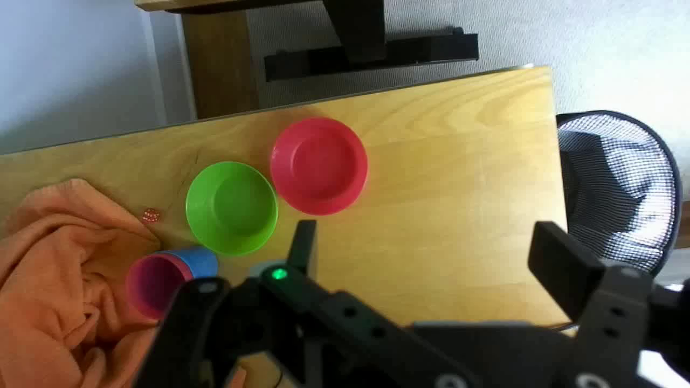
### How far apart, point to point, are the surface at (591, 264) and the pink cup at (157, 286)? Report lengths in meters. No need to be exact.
The real-world distance between the surface at (591, 264) and the pink cup at (157, 286) is approximately 0.50 meters.

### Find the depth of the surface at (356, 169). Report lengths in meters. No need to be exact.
The distance from the camera to the surface at (356, 169) is 0.52 meters.

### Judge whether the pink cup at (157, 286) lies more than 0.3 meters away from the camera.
Yes

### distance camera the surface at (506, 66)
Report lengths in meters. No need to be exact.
The estimated depth of the surface at (506, 66) from the camera is 1.18 meters.

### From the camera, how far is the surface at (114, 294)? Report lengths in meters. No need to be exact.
In this image, the depth of the surface at (114, 294) is roughly 0.55 meters.

